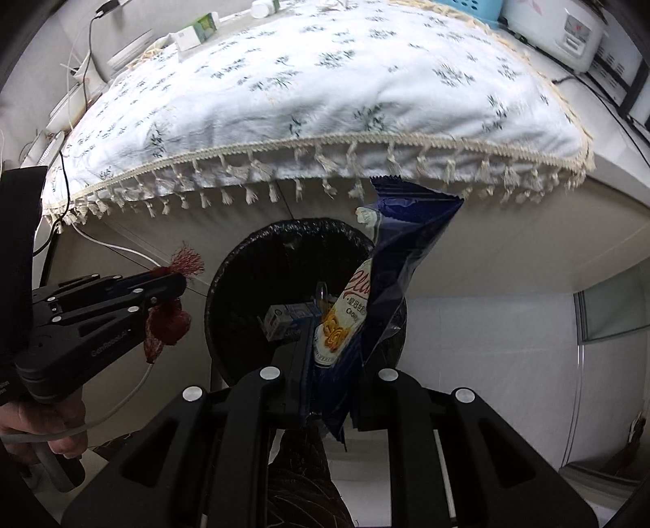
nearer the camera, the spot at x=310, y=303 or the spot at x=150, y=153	The spot at x=150, y=153.
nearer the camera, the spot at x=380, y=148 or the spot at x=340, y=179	The spot at x=380, y=148.
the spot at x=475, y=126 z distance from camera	15 cm.
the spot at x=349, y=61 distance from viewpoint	17 cm.
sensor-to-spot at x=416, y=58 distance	17 cm.
